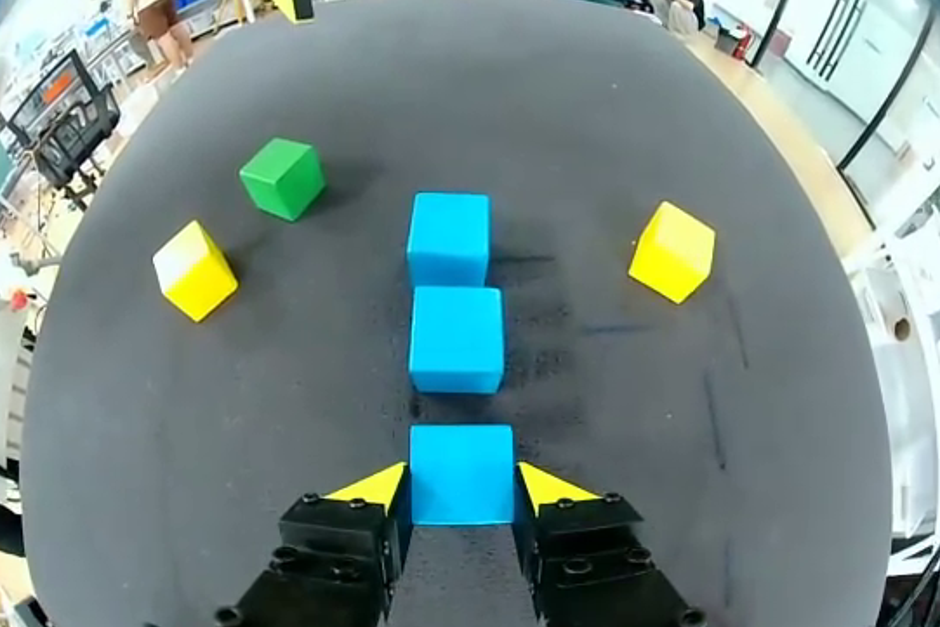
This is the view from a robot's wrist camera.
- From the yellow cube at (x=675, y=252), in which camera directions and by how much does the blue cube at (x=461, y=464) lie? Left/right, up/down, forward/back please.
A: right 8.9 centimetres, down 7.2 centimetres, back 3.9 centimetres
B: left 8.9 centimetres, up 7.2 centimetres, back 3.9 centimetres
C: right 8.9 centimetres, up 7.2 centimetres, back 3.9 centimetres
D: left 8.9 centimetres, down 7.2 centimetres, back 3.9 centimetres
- D
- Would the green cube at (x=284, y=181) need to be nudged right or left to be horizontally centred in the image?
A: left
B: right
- B
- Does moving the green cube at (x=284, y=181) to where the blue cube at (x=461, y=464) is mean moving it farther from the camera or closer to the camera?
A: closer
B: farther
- A
